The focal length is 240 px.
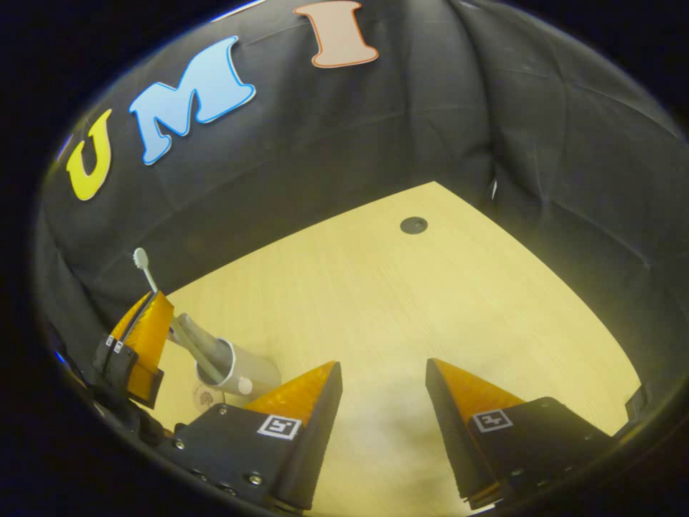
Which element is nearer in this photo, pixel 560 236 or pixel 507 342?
pixel 507 342

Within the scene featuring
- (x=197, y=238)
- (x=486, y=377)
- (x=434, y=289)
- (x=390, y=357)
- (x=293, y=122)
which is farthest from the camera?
(x=197, y=238)

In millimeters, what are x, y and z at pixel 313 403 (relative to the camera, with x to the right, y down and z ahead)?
(-19, 81, 93)

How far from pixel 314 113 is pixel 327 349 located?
1.796ft

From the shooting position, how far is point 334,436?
0.691 ft

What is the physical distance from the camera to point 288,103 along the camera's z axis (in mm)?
398

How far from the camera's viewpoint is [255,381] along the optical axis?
9.65 inches

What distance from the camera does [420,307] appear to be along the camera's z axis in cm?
31.9

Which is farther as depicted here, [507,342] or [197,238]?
[197,238]

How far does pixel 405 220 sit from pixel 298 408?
17.92 inches

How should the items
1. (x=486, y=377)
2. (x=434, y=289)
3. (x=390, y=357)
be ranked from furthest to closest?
(x=434, y=289) > (x=390, y=357) > (x=486, y=377)

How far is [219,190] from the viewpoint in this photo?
0.490 metres

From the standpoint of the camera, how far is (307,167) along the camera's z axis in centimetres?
52.0

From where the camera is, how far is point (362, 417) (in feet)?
0.732

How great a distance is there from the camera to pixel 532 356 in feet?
0.647

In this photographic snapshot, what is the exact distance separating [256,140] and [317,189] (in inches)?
8.50

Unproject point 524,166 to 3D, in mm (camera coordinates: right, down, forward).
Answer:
(424, -263, 389)

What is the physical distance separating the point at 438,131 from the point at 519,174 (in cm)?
25.8

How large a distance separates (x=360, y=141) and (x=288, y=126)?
18.6 centimetres

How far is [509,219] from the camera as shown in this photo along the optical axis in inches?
20.80

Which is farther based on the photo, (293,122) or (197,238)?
(197,238)

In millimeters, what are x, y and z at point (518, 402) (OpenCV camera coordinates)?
(78, 78, 63)

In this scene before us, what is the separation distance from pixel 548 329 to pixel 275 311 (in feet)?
1.482
